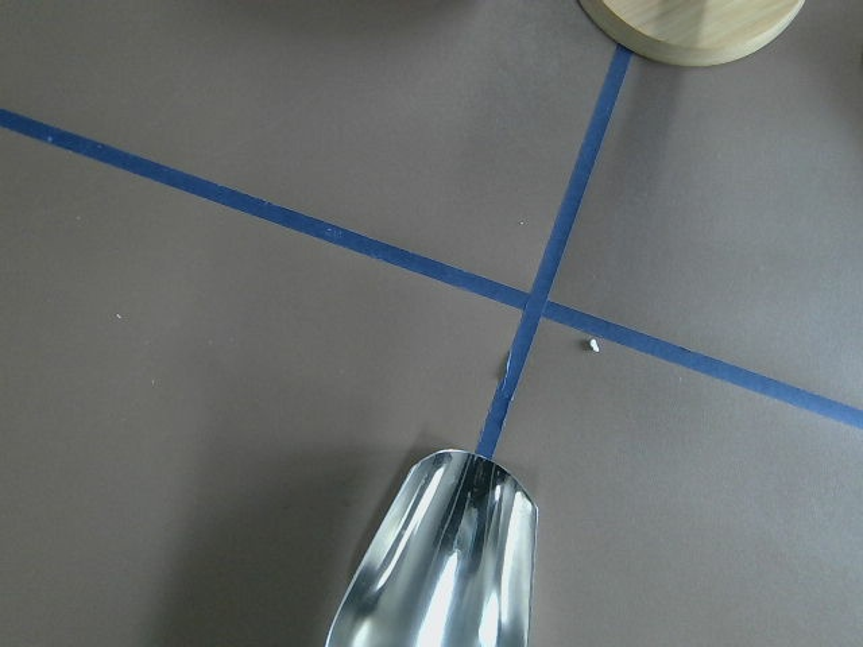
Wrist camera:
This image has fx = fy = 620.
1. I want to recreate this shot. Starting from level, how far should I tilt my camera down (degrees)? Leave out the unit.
87
